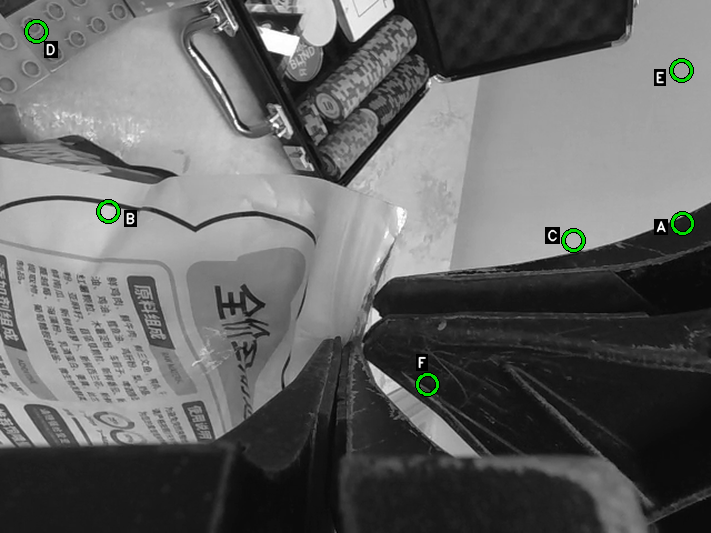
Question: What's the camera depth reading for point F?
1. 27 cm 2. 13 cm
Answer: 2.

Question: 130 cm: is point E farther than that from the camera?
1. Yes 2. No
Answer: 2.

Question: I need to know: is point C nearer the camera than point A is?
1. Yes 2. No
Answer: 2.

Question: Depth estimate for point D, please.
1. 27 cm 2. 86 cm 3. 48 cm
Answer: 1.

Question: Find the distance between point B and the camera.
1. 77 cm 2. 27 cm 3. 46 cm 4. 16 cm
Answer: 4.

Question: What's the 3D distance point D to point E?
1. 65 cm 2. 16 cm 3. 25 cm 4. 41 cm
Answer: 1.

